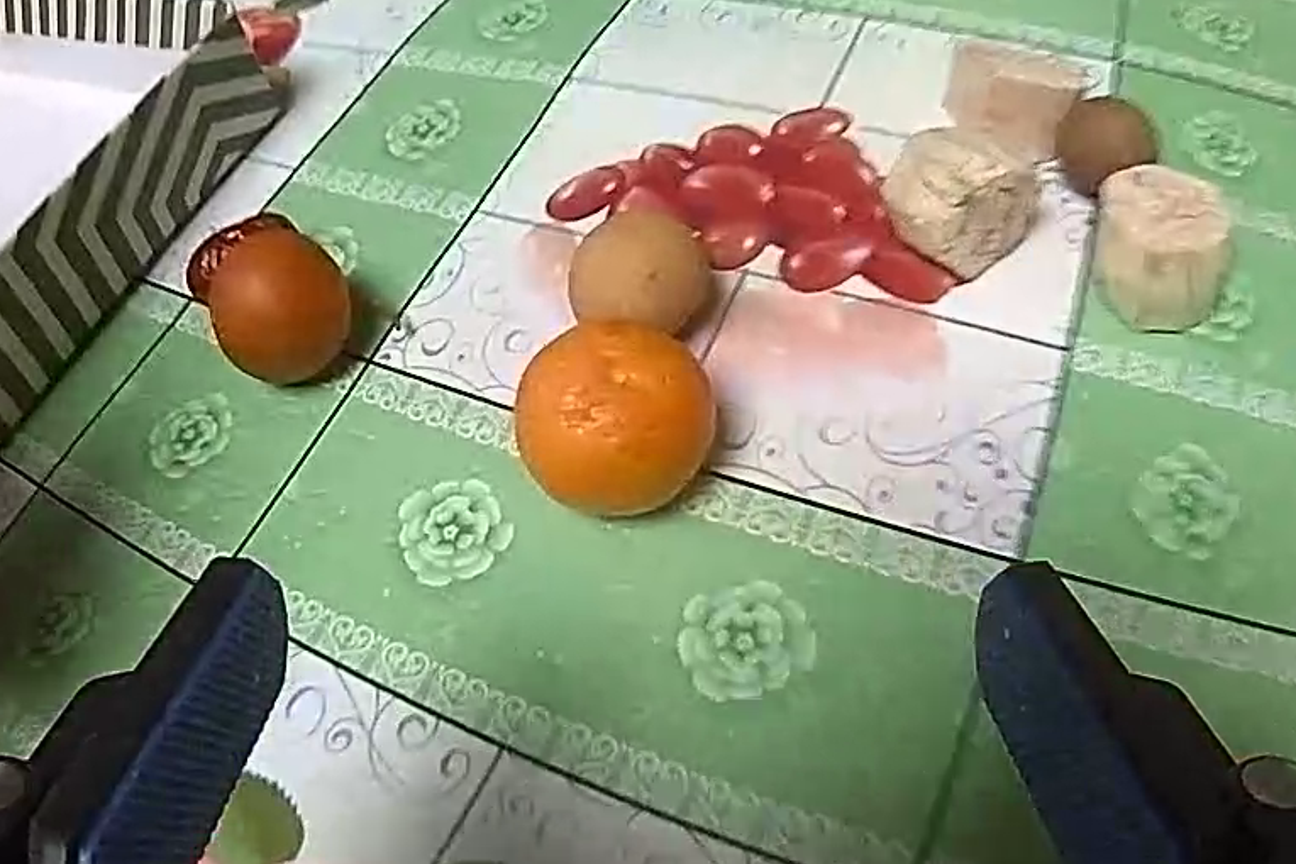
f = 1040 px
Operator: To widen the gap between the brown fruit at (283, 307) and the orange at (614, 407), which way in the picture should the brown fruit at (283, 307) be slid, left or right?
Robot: Left.
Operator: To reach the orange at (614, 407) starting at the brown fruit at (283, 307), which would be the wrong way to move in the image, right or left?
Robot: Left.
